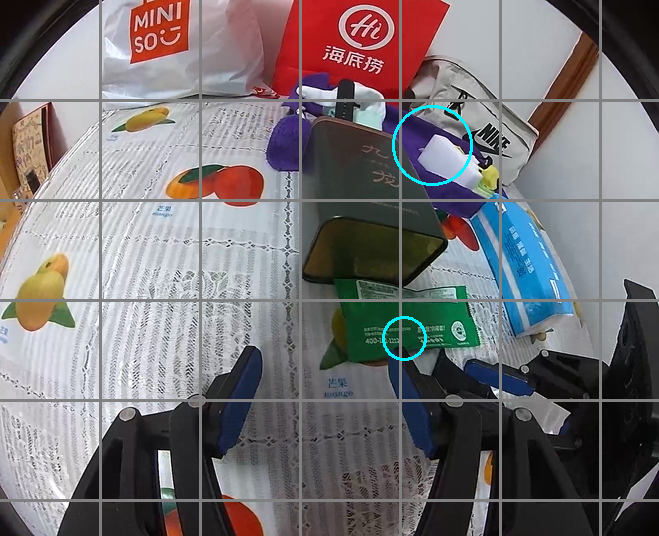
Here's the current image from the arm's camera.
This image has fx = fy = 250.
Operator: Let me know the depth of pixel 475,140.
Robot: approximately 36 cm
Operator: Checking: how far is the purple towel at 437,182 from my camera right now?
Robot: approximately 23 cm
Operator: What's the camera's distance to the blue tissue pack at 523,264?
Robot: approximately 20 cm
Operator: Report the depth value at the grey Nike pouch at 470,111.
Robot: approximately 33 cm
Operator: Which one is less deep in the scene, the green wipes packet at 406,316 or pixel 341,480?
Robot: pixel 341,480
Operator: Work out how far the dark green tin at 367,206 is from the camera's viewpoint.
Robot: approximately 12 cm
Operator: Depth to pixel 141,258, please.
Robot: approximately 13 cm
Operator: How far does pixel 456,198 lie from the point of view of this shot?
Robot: approximately 25 cm
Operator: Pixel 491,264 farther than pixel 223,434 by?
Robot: approximately 18 cm
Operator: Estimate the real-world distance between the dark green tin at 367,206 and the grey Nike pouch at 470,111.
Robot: approximately 42 cm
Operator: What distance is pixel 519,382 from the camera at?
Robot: approximately 13 cm
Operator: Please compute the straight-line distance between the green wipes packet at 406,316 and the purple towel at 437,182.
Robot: approximately 16 cm
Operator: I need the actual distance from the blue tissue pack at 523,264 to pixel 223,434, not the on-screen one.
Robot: approximately 28 cm
